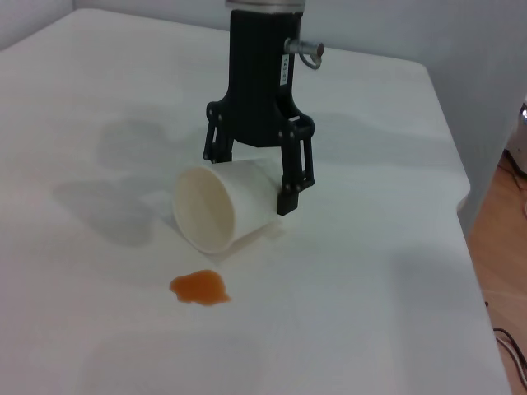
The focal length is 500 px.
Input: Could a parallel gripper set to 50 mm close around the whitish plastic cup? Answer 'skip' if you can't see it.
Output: No
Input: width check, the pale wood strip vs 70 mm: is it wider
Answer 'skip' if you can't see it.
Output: skip
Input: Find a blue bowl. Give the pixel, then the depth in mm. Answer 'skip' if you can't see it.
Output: skip
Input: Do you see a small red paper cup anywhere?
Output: No
